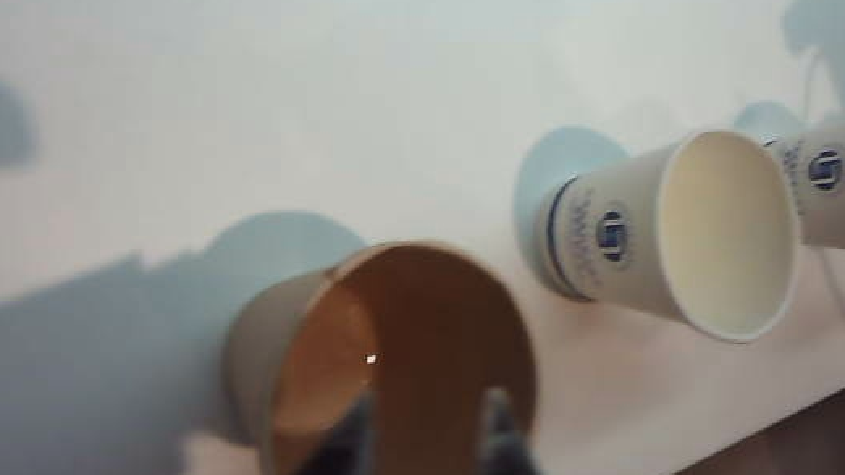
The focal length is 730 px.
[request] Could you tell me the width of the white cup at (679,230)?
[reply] roughly 66 mm
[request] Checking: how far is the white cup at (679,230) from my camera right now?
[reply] roughly 281 mm
